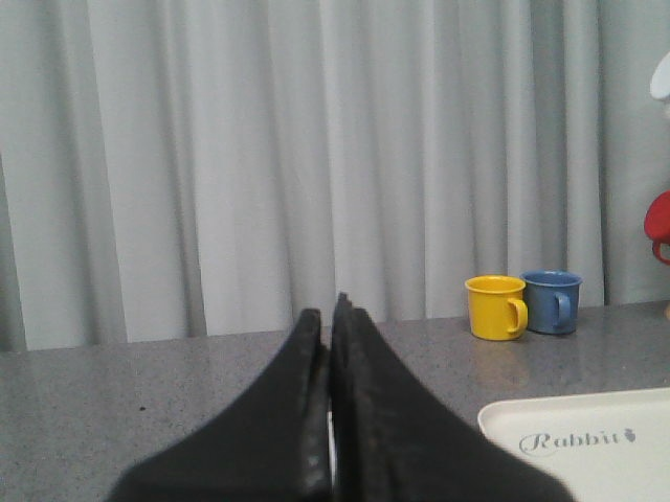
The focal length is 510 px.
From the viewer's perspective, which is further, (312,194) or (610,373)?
(312,194)

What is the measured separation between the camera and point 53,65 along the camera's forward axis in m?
0.732

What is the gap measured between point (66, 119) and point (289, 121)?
0.322 meters

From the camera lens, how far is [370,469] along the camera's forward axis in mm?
68

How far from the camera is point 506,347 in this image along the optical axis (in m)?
0.648

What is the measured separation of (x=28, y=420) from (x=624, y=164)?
0.840 meters

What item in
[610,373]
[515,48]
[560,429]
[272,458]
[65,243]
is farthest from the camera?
[65,243]

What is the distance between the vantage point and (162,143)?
2.435ft

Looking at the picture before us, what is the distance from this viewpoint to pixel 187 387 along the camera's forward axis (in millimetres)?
614

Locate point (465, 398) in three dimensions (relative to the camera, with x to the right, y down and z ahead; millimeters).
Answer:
(133, 175, 528)

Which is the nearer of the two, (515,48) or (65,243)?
(515,48)

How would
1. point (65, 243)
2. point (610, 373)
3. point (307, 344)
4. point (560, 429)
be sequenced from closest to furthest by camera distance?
point (307, 344)
point (560, 429)
point (610, 373)
point (65, 243)

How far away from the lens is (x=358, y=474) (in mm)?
74

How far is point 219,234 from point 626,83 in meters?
0.624

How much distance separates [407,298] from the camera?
2.568ft

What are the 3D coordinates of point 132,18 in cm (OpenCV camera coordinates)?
(-27.8, -28.7, 70.8)

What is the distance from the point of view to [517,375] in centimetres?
56.8

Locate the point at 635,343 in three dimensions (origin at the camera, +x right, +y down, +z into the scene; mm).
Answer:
(364, 141, 628)

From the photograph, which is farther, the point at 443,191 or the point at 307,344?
the point at 443,191

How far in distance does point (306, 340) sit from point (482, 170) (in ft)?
2.290

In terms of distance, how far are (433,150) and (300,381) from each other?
67.8 centimetres

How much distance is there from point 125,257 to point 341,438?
727 millimetres

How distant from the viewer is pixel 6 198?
74.3 centimetres
